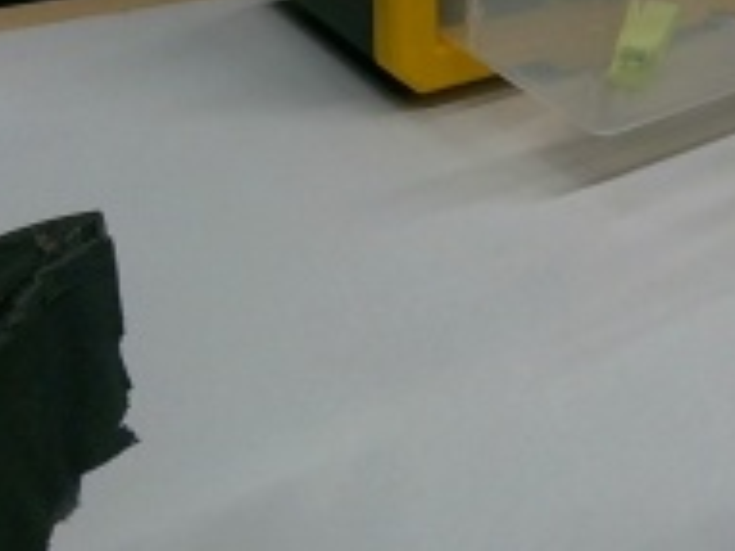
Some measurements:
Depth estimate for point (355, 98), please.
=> 32.0 cm
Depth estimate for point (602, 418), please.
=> 18.7 cm
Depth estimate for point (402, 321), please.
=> 21.6 cm
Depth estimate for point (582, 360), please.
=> 20.2 cm
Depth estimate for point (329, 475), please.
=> 17.9 cm
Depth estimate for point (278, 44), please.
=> 36.6 cm
